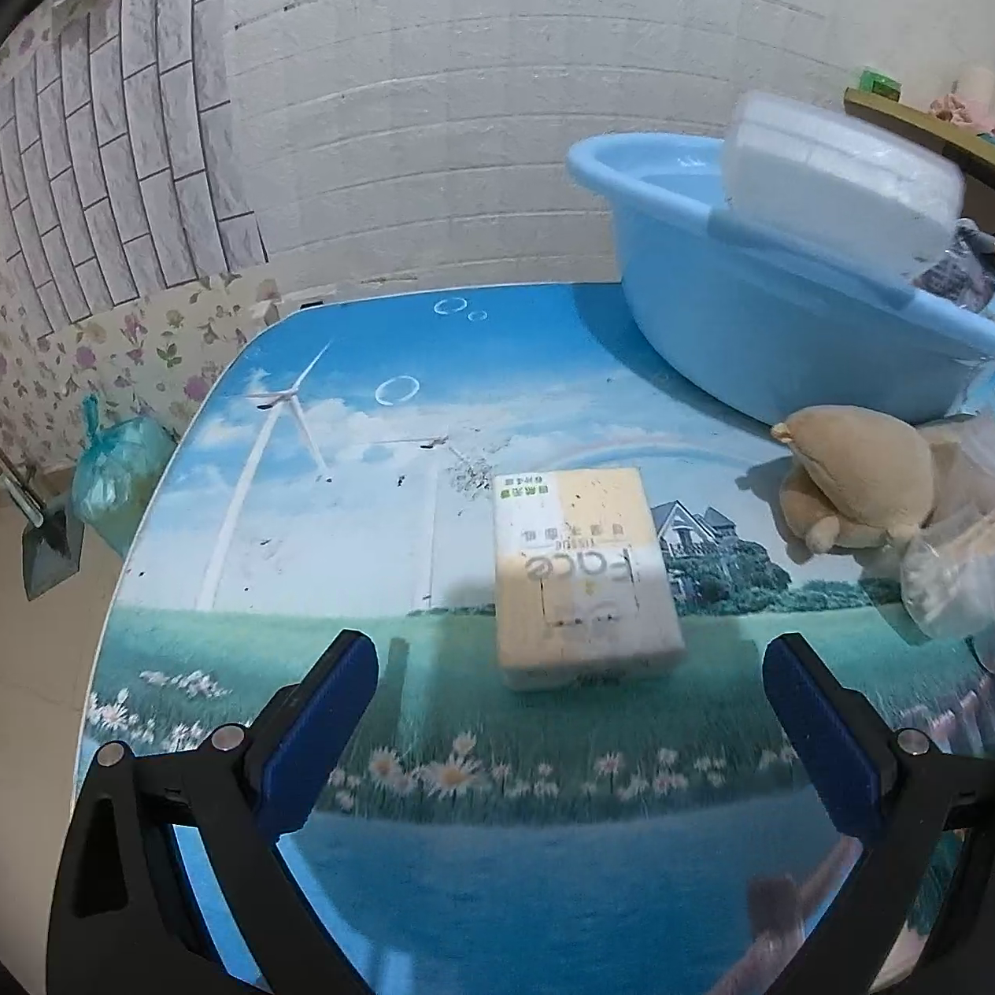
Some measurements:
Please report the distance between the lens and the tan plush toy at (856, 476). About 12.8 centimetres.
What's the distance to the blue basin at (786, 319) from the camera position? About 14.0 centimetres.
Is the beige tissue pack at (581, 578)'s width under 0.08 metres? Yes.
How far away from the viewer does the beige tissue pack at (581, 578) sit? About 12.6 centimetres.
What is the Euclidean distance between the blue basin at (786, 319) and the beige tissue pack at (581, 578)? About 10.6 centimetres.
